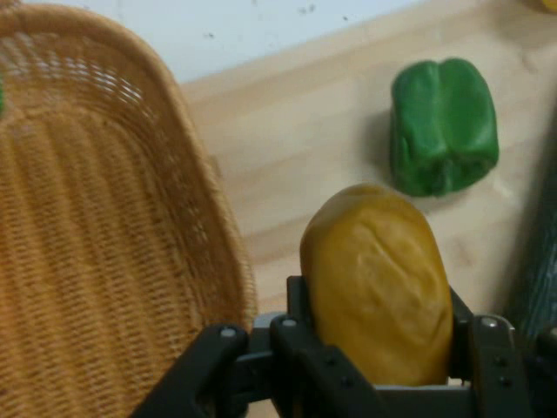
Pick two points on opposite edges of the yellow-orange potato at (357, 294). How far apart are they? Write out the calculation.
True size ≈ 3.9 cm
Edges: (309, 306), (445, 273)
Apparent size = √((445 − 309)² + (306 − 273)²) = 140 px
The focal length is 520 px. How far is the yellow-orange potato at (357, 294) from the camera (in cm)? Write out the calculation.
Depth = focal length × true size / apparent size = 520 × 3.9 / 140 = 14.5 cm
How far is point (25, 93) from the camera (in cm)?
41.4
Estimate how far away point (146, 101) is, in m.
0.38
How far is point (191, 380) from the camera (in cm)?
10.9
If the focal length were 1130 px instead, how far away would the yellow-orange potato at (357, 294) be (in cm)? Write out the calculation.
Depth = focal length × true size / apparent size = 1130 × 3.9 / 140 = 31.5 cm
